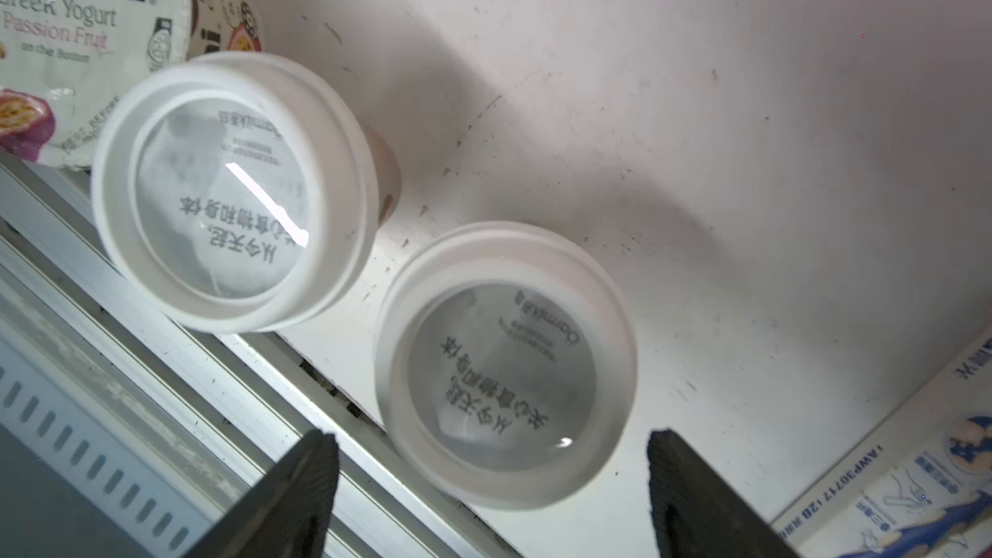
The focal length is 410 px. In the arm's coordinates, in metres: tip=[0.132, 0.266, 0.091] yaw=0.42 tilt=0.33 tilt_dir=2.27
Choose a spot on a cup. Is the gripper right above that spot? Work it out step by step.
Cup: pixel (506, 364)
Where the gripper would land: (485, 413)
Gap right in the picture ~ 0.006 m
Gap up in the picture ~ 0.013 m
Picture right, in the arm's axes = (cos(yaw), sin(yaw)) = (cos(0.42), sin(0.42)) = (0.913, 0.408)
Picture up, in the arm's axes = (-sin(yaw), cos(yaw)) = (-0.408, 0.913)
Move = gap right * picture right + gap up * picture up = 0.006 * (0.913, 0.408) + 0.013 * (-0.408, 0.913) = (0.000, 0.014) m
New position = tip + move = (0.132, 0.266) + (0.000, 0.014) = (0.132, 0.280) m
Length of the move = sqrt(0.000**2 + 0.014**2) = 0.014 m
Lined up (within 0.02 m)? 0.014 < 0.02, so yes
